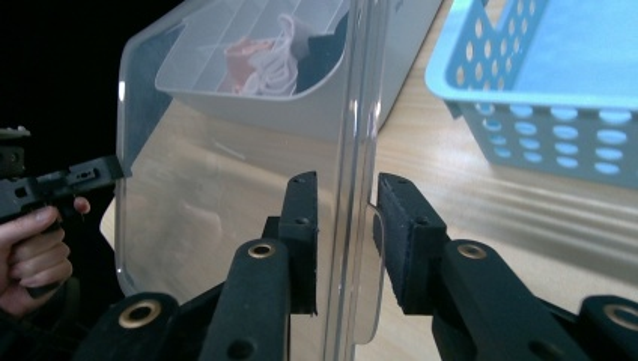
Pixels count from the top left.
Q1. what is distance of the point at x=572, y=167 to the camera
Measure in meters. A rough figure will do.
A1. 0.17 meters.

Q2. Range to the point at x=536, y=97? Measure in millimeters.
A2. 123 millimeters.

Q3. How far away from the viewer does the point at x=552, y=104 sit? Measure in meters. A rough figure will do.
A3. 0.12 meters.

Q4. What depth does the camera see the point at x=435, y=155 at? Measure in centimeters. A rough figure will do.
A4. 23 centimeters.

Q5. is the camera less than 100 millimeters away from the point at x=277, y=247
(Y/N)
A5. Y.

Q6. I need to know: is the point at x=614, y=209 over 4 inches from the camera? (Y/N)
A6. Y.

